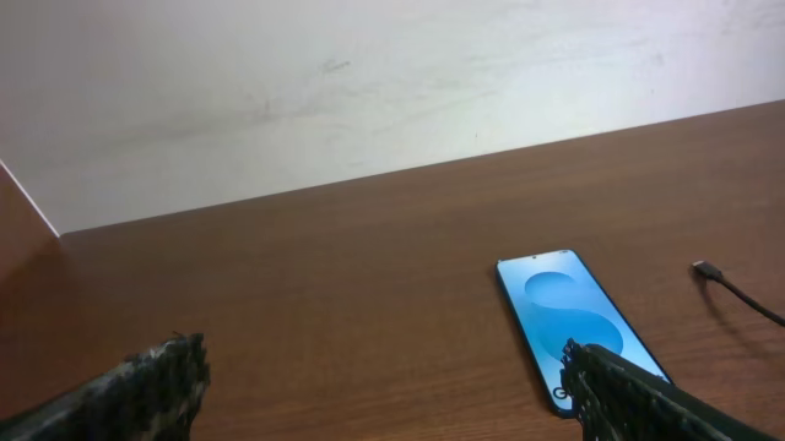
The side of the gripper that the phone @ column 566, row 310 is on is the right.
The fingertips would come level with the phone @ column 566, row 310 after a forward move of 7 in.
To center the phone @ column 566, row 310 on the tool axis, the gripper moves 5 in right and 5 in down.
